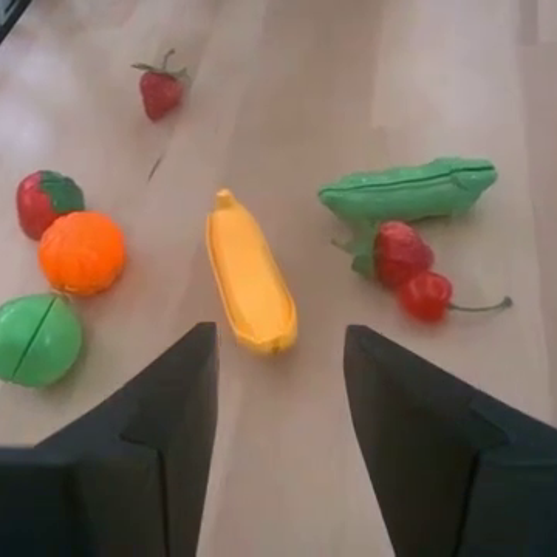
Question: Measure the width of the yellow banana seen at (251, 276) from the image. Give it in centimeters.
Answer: ~3.2 cm

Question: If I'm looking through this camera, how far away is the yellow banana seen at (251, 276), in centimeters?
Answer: ~25.8 cm

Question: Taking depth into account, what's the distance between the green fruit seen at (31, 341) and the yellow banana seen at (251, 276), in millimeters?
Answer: ~116 mm

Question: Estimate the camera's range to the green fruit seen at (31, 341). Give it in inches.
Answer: ~9.9 in

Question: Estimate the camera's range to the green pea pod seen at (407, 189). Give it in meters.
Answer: ~0.272 m

